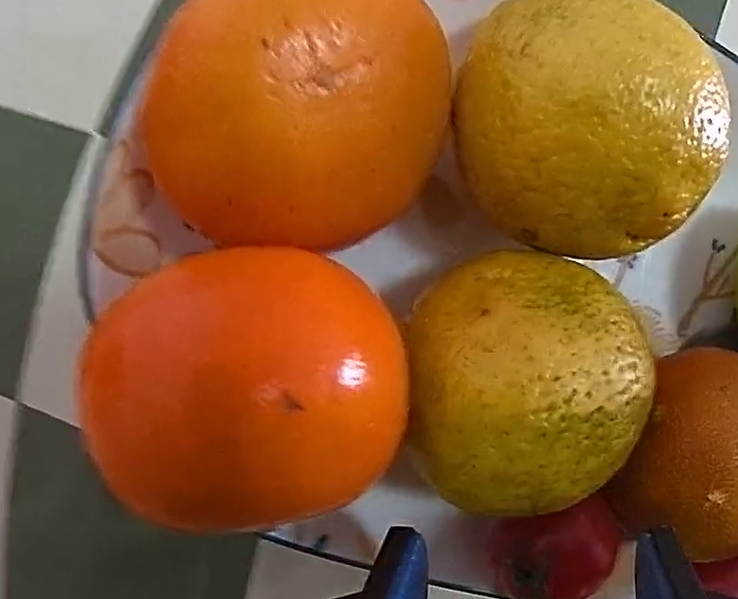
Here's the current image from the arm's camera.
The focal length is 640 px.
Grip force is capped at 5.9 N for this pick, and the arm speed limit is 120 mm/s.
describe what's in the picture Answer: Several round orange, yellow-green and red fruits or vegetables sit on a white patterned plate over a green-and-cream checkered surface, with dark blue gripper tips at the bottom edge.
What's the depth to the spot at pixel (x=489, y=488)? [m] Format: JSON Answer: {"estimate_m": 0.113}
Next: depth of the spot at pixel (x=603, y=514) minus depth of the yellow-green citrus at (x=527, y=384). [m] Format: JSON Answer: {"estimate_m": 0.022}
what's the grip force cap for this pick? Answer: The grip force cap is 5.9 N.
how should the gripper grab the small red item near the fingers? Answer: gently, with low grip force
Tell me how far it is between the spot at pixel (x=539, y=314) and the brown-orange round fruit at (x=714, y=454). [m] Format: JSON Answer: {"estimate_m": 0.052}
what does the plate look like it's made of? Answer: It looks like glazed ceramic or a similar glossy material.
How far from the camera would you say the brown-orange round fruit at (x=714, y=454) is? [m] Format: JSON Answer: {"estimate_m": 0.118}
